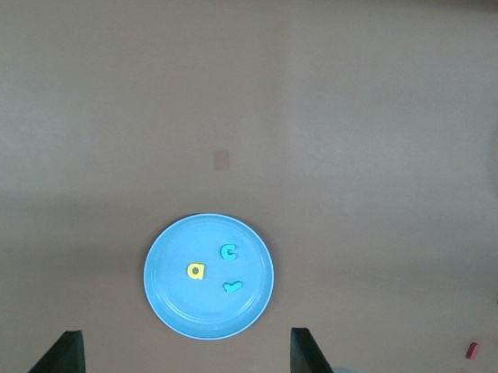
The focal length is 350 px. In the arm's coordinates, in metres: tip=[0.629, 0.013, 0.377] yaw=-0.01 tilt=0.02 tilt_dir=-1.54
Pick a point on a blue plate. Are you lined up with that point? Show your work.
Blue plate: at (210, 265)
Where the gripper would land: (204, 218)
Offset right in the picture ≈ 0.006 m
Offset up in the picture ≈ -0.075 m
Picture right, in the arm's axes = (cos(yaw), sin(yaw)) = (cos(-0.01), sin(-0.01)) = (1.000, -0.010)
Picture up, in the arm's axes = (-sin(yaw), cos(yaw)) = (0.010, 1.000)
Move = offset right × picture right + offset up × picture up = 0.006 × (1.000, -0.010) + (-0.075) × (0.010, 1.000) = (0.005, -0.075) m
New position = tip + move = (0.629, 0.013) + (0.005, -0.075) = (0.634, -0.062) m
Distance to move = √(0.005² + (-0.075)²) = 0.075 m
Lined up (within 0.02 m)? 0.075 ≥ 0.02, so no
